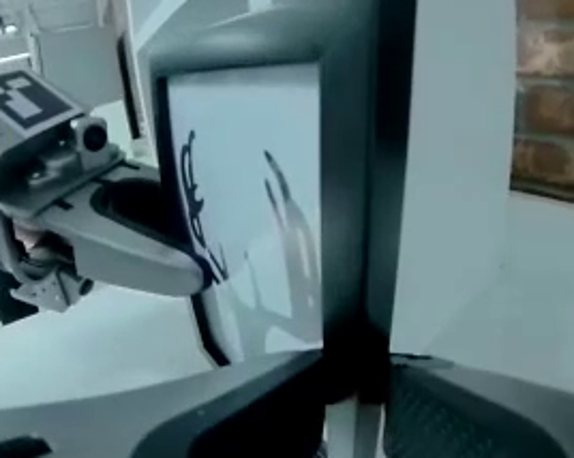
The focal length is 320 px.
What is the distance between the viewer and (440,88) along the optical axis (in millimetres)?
149

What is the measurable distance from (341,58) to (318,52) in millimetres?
10

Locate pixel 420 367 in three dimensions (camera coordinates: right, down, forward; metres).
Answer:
(0.040, 0.044, 0.091)

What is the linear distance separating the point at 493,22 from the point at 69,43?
2500 mm

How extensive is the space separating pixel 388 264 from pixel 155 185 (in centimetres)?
18.5

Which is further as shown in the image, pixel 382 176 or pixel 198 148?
pixel 198 148

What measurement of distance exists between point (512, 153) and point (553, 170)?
0.167 ft

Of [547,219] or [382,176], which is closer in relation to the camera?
[382,176]

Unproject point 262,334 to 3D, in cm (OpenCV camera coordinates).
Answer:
(-1.2, 4.9, 15.1)

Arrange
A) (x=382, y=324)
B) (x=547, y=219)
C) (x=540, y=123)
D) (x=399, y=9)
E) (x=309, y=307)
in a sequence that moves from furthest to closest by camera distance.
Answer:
1. (x=540, y=123)
2. (x=547, y=219)
3. (x=309, y=307)
4. (x=382, y=324)
5. (x=399, y=9)

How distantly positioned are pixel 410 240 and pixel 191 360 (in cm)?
19.8

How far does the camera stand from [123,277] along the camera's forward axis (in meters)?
0.173

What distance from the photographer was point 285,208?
113 mm

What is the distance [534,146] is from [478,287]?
17.7 cm

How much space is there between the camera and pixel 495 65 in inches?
7.06

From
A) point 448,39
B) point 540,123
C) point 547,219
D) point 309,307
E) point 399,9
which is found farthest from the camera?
point 540,123

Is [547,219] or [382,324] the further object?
[547,219]

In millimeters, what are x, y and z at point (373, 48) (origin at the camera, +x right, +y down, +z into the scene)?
(19, -42, 65)

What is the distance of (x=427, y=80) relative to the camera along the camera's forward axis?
141 millimetres

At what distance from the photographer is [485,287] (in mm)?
260

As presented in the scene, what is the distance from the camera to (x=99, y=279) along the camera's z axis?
176 mm

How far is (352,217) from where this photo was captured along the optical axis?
0.278ft

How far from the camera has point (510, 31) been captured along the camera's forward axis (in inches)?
7.13
